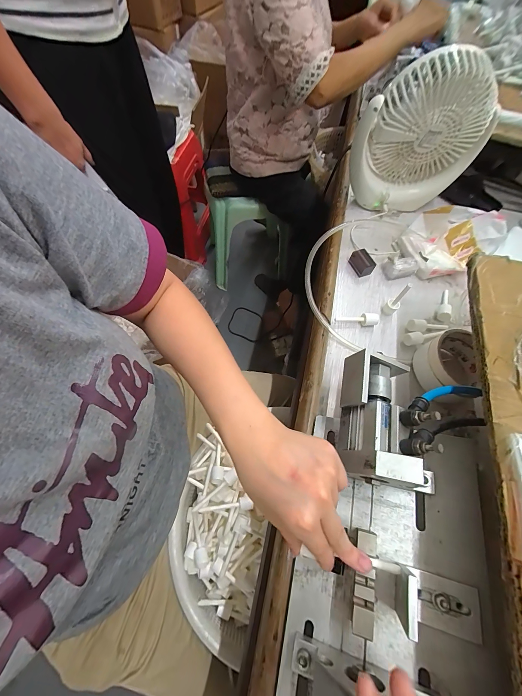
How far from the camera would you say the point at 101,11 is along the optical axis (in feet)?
1.52

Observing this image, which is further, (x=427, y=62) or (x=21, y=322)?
(x=427, y=62)

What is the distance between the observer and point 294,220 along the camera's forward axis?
97.1 centimetres

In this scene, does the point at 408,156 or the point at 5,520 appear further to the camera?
the point at 408,156

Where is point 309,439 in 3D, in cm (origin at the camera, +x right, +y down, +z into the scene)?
(4.0, 7.6, 22.9)

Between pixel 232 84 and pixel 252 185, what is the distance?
0.24 m

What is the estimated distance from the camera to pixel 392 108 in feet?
1.34

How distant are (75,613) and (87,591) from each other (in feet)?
0.05

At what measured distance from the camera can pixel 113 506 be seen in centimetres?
20.7

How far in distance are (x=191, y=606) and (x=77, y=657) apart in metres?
0.14

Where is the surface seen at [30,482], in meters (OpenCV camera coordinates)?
(-0.126, 0.073, 0.150)

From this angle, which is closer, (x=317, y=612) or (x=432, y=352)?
(x=317, y=612)

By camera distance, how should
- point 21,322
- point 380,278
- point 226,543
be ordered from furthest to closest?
point 380,278 > point 226,543 > point 21,322

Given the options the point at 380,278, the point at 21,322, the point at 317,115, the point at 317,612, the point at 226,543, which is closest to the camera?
the point at 21,322

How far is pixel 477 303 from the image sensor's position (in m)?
0.28

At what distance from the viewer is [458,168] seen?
46.3 cm

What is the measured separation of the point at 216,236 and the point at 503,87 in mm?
860

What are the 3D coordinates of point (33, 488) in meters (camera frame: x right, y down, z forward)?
(-0.126, 0.078, 0.151)

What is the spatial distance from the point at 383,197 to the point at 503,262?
261mm

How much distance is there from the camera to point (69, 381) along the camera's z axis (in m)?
0.18

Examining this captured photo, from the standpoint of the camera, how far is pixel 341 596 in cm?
25.0

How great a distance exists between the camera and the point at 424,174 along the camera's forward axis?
501mm

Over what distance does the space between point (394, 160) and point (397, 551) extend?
552 mm
